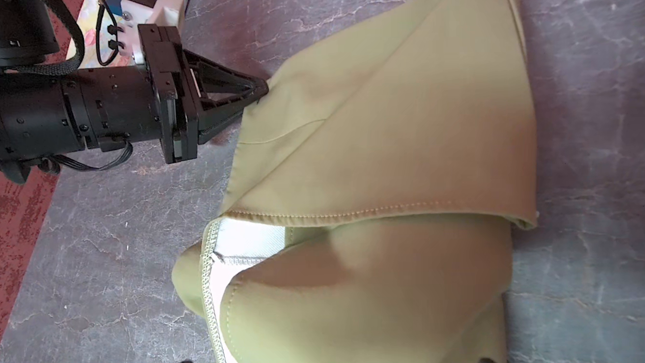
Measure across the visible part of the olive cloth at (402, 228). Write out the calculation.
Actual size ≈ 16.7 cm
Opposite edges: (207, 228), (510, 228)
Apparent size = 510 - 207 = 303 px
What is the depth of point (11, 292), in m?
0.551
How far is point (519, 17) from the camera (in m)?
0.213
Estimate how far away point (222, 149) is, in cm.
34.6
